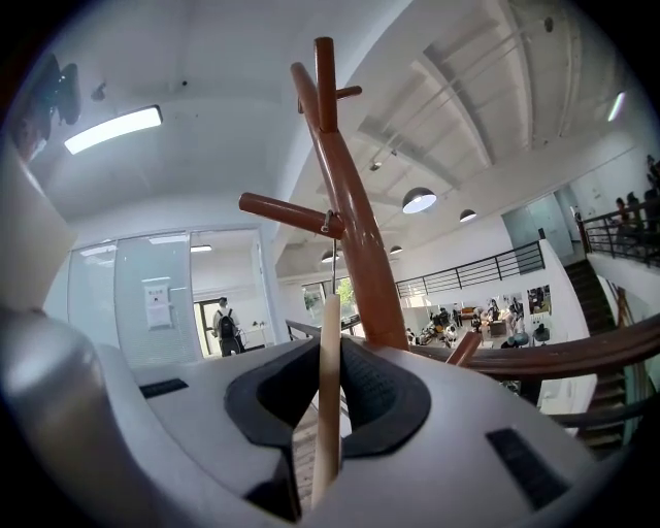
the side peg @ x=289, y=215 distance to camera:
112 millimetres.
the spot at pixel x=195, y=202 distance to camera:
1730 millimetres.
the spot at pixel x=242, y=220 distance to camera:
2007 millimetres.
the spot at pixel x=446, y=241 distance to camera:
4757 millimetres.
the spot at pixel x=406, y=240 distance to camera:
6108 millimetres.
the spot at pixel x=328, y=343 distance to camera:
101 millimetres.
